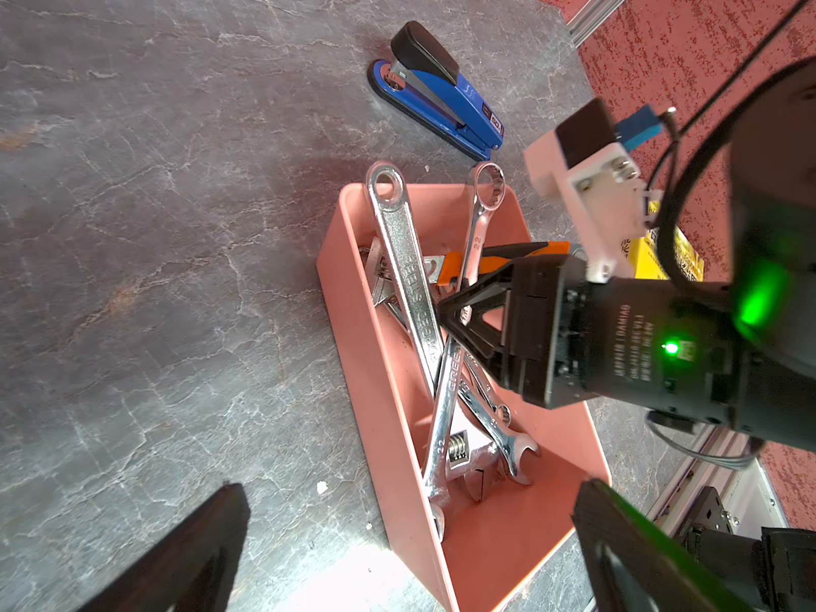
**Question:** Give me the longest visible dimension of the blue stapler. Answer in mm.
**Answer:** Approx. 142 millimeters.

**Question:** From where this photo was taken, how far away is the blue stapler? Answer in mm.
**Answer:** Approx. 336 millimeters.

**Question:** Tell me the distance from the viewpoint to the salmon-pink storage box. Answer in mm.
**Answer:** Approx. 236 millimeters.

